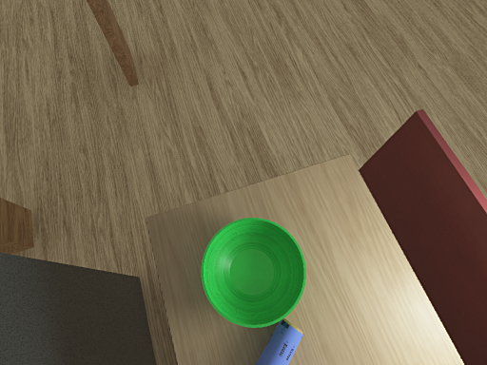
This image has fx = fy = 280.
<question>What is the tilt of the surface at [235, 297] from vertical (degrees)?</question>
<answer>48</answer>
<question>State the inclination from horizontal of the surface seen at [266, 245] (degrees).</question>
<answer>42</answer>
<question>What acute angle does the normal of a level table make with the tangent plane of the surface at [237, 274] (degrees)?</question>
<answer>90</answer>
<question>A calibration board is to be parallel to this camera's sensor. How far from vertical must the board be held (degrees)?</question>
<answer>68</answer>
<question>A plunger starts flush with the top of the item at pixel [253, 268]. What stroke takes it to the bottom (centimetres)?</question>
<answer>7.3</answer>
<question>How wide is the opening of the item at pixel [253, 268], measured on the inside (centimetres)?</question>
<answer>20.9</answer>
